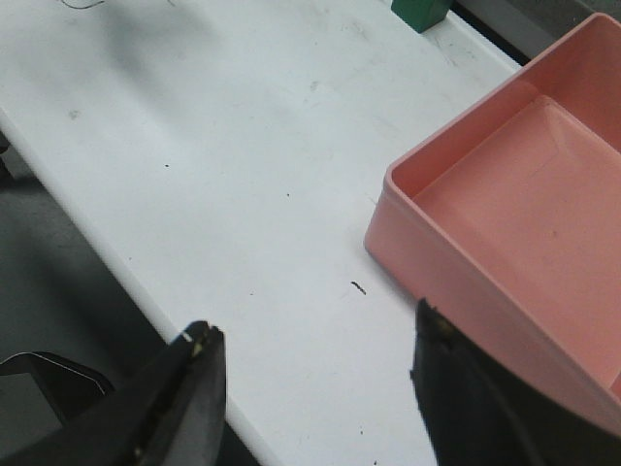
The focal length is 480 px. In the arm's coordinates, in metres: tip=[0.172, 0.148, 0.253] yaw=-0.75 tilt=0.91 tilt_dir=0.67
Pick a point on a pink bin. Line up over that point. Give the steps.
Pink bin: pixel (505, 215)
Spot straight below the gripper: (254, 452)
Gap right in the image ≈ 0.220 m
Gap up in the image ≈ 0.197 m
Image right, in the arm's axes = (cos(yaw), sin(yaw)) = (cos(-0.75), sin(-0.75)) = (0.732, -0.682)
Image up, in the arm's axes = (-sin(yaw), cos(yaw)) = (0.682, 0.732)
Move = gap right × image right + gap up × image up = 0.220 × (0.732, -0.682) + 0.197 × (0.682, 0.732) = (0.295, -0.006) m
Goal = tip + move = (0.172, 0.148) + (0.295, -0.006) = (0.467, 0.142) m
Distance to move = √(0.295² + (-0.006)²) = 0.295 m
Already lined up (within 0.02 m)? 0.295 ≥ 0.02, so no
